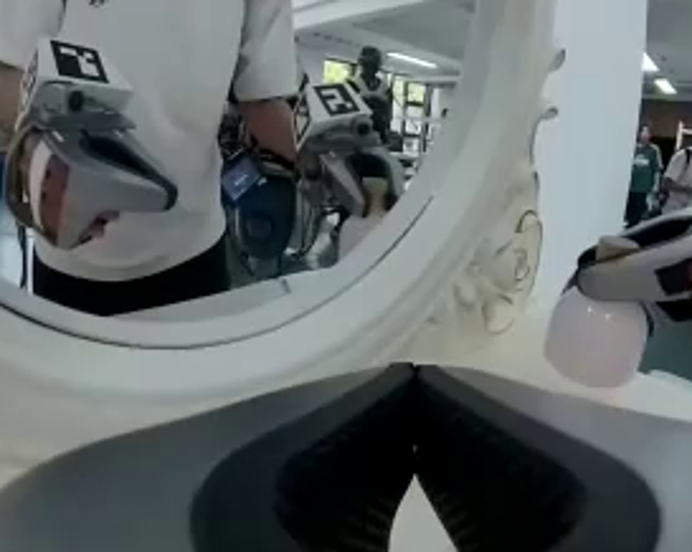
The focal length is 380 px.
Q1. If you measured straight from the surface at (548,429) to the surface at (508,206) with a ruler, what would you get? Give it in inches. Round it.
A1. 12 in

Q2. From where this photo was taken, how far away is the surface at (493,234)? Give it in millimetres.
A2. 332 mm

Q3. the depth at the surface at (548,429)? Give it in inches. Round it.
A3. 3 in

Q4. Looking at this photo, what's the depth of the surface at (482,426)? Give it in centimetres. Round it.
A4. 8 cm

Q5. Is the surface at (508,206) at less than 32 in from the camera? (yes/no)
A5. yes

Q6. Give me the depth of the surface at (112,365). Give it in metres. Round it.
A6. 0.17 m

